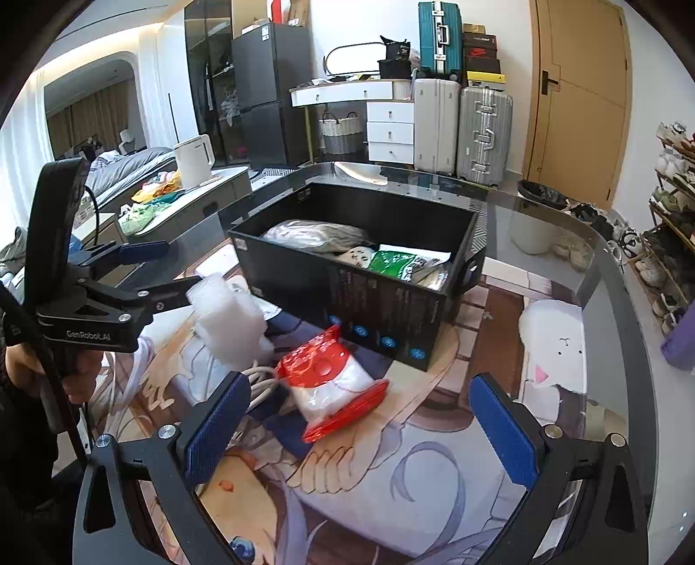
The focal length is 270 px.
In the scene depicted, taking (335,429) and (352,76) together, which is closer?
(335,429)

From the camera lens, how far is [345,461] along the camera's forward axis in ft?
0.453

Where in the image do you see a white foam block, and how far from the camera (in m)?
(228, 322), 0.121 m

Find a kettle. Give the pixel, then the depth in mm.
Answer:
(196,161), 851 mm

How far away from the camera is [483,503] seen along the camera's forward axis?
110 mm

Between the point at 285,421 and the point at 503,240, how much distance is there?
1.124ft

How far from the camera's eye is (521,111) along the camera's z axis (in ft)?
4.605

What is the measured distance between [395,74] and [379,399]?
78.48 inches

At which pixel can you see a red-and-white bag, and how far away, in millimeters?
[335,383], 151 millimeters

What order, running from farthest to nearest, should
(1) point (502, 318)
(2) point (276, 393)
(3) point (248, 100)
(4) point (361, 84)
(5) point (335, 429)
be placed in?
(3) point (248, 100), (4) point (361, 84), (1) point (502, 318), (2) point (276, 393), (5) point (335, 429)

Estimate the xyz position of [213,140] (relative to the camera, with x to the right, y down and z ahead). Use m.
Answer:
(-1.623, -1.763, 2.205)

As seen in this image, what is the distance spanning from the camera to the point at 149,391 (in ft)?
0.542

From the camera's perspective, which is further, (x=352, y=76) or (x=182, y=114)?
(x=182, y=114)

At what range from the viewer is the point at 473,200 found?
1.493 ft

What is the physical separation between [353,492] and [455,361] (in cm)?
11.6

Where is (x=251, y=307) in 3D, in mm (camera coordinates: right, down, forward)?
(-60, 4, 137)

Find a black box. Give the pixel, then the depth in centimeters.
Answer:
[365, 304], 16.6 centimeters

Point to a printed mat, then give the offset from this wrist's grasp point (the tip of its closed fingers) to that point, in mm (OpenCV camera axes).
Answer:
(435, 478), offset (42, 67, -3)

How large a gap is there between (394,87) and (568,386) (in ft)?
6.331

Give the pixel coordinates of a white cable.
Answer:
[261, 383]

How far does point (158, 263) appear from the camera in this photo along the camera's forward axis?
1.037ft

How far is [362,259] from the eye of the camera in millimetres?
238

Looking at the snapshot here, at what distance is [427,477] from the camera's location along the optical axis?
12.8 centimetres
